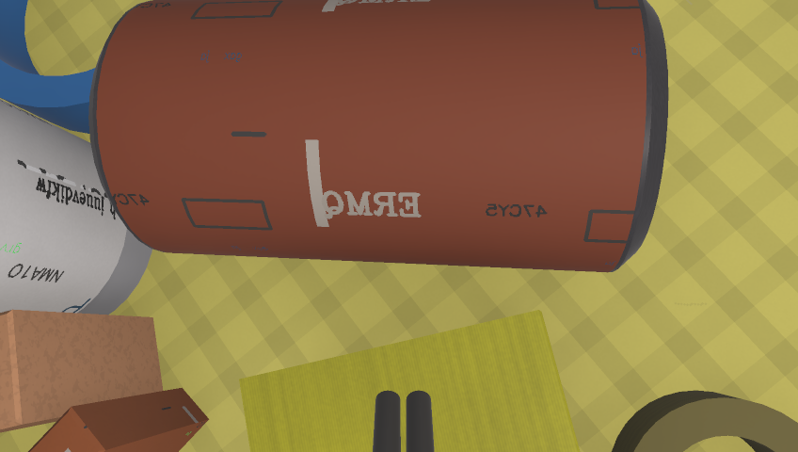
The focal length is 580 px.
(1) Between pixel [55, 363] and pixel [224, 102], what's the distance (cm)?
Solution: 7.5
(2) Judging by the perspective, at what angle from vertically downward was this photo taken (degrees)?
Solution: 14
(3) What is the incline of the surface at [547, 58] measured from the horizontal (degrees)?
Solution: 6
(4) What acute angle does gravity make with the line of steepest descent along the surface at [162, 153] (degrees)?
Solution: 61
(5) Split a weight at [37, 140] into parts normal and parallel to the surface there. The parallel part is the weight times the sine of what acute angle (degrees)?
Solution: 90
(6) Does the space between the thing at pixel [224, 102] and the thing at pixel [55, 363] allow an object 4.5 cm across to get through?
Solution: nope
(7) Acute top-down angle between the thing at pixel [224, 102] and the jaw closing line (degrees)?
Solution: 4
